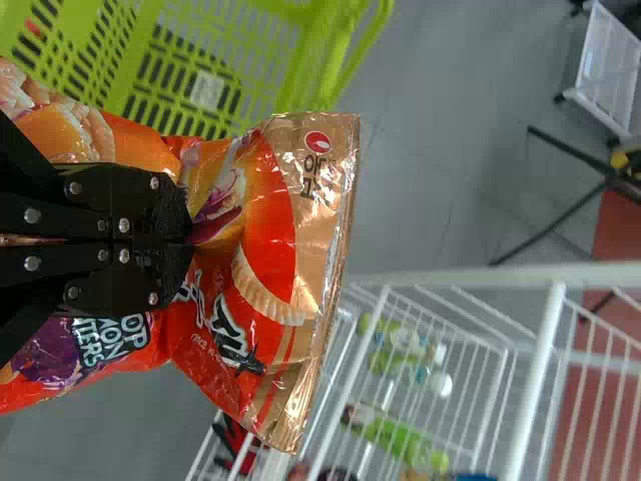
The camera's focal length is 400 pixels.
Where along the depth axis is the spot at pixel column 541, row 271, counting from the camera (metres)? around 0.339 metres
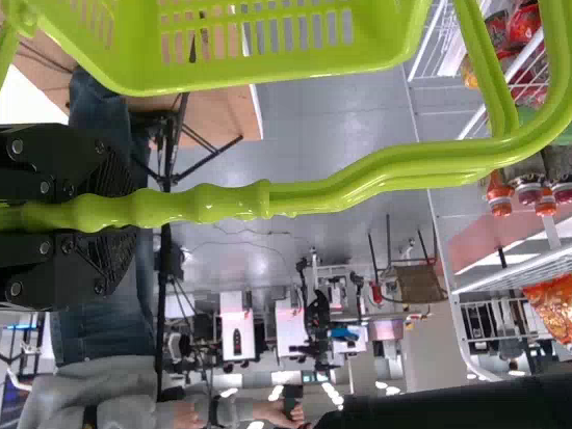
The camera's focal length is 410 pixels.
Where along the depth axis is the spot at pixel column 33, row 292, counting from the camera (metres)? around 0.146 metres
